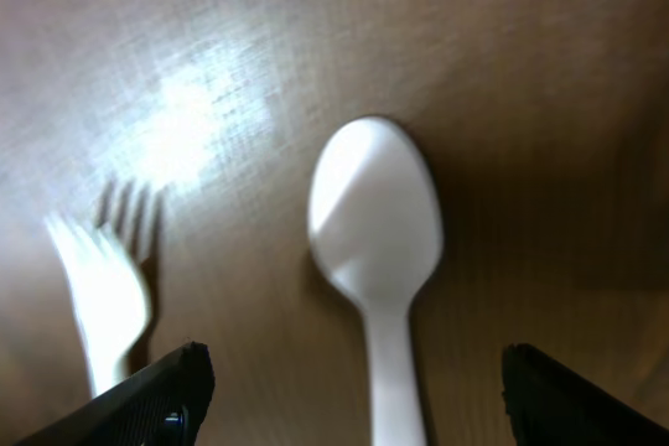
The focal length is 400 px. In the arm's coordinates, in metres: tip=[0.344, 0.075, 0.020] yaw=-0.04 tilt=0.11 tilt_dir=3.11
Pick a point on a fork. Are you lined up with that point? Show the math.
Fork: at (110, 266)
Where the gripper would land: (360, 287)
Offset right in the image ≈ -0.084 m
Offset up in the image ≈ 0.001 m
Image right, in the arm's axes = (cos(yaw), sin(yaw)) = (cos(-0.04), sin(-0.04)) = (0.999, -0.040)
Image up, in the arm's axes = (-sin(yaw), cos(yaw)) = (0.040, 0.999)
Move = offset right * image right + offset up * image up = -0.084 * (0.999, -0.040) + 0.001 * (0.040, 0.999) = (-0.084, 0.004) m
New position = tip + move = (0.344, 0.075) + (-0.084, 0.004) = (0.260, 0.079) m
Length of the move = sqrt((-0.084)^2 + 0.004^2) = 0.084 m
Lined up (within 0.02 m)? 0.084 >= 0.02, so no
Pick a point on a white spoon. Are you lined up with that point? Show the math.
White spoon: at (376, 231)
Where the gripper would land: (360, 287)
Offset right in the image ≈ 0.004 m
Offset up in the image ≈ 0.020 m
Image right, in the arm's axes = (cos(yaw), sin(yaw)) = (cos(-0.04), sin(-0.04)) = (0.999, -0.040)
Image up, in the arm's axes = (-sin(yaw), cos(yaw)) = (0.040, 0.999)
Move = offset right * image right + offset up * image up = 0.004 * (0.999, -0.040) + 0.020 * (0.040, 0.999) = (0.005, 0.020) m
New position = tip + move = (0.344, 0.075) + (0.005, 0.020) = (0.349, 0.095) m
Length of the move = sqrt(0.005^2 + 0.020^2) = 0.021 m
Lined up (within 0.02 m)? 0.021 >= 0.02, so no
